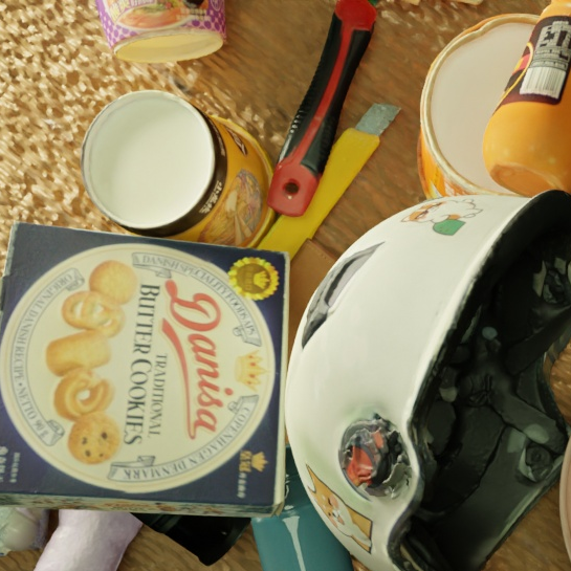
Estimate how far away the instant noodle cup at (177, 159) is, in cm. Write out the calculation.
Endpoints: (80, 165), (272, 167)
Physical span ≈ 13.6 cm
Span in the image = √((272 − 80)² + (167 − 165)²) = 192 px
Focal length ≈ 960 px
Distance from the camera = focal length × physical span / span in the image = 960 × 13.6 / 192 = 68.0 cm
